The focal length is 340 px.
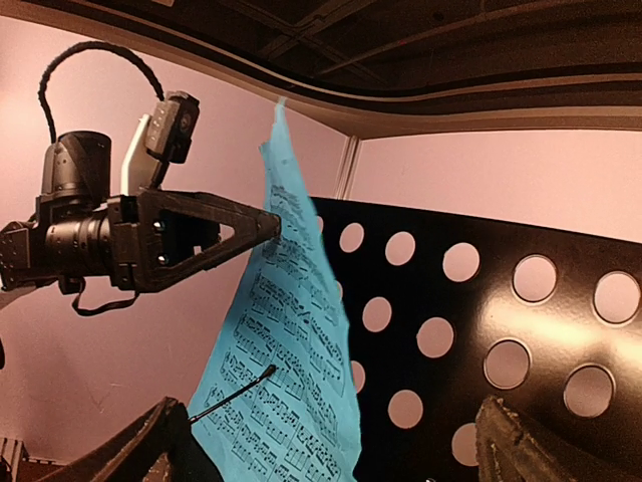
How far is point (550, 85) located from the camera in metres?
1.980

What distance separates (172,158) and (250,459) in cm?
24.2

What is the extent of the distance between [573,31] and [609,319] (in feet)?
9.110

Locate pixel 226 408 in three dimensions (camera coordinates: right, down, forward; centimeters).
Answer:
(-8.8, 14.9, 26.7)

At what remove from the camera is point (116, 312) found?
2.011 ft

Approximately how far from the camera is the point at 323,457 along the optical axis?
0.187 meters

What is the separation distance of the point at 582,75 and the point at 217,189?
2400 millimetres

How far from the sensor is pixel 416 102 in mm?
2921

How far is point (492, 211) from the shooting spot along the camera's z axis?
558 millimetres

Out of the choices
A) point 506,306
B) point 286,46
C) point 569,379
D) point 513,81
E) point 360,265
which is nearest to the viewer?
point 569,379

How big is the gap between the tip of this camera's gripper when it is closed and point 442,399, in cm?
9.4

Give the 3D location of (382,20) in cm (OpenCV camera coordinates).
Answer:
(49.3, -189.9, 252.7)

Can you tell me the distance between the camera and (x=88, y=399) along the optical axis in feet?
1.913

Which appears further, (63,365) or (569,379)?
(63,365)

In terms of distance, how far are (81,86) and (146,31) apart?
7.527ft

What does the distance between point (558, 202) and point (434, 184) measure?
0.264 meters

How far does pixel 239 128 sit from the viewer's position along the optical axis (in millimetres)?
706

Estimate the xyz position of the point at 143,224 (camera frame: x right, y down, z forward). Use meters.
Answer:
(-0.111, -0.009, 0.188)

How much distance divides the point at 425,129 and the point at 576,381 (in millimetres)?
3265

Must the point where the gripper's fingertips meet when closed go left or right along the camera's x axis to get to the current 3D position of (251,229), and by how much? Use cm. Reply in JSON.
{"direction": "left", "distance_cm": 4.7}

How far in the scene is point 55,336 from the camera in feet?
1.756

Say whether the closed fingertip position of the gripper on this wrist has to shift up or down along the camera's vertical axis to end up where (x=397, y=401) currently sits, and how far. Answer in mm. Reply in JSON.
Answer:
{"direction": "down", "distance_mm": 38}

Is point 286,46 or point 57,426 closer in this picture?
point 57,426

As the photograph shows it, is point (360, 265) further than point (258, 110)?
No

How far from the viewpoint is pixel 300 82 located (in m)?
2.931

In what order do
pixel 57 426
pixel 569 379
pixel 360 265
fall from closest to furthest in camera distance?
pixel 569 379
pixel 360 265
pixel 57 426

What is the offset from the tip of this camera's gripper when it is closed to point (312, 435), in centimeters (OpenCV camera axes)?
(-1.1, 7.6, 10.8)
